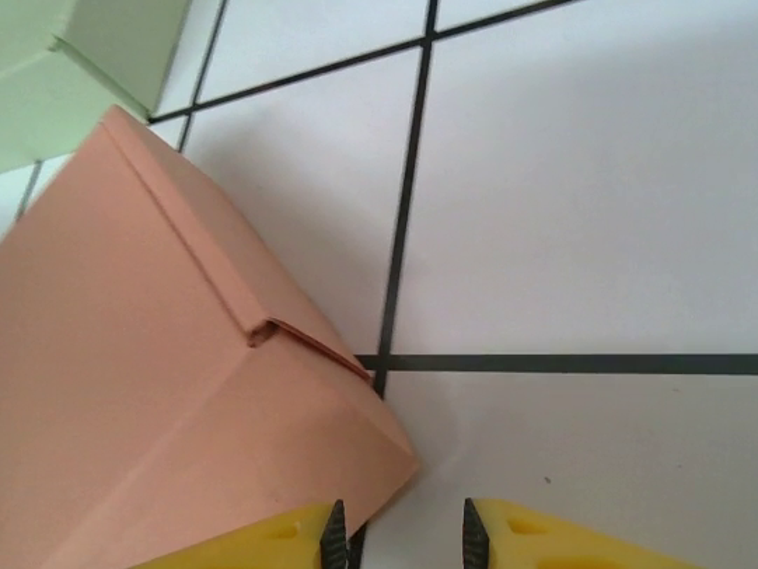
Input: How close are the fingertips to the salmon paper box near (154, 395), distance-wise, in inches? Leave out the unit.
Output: 2
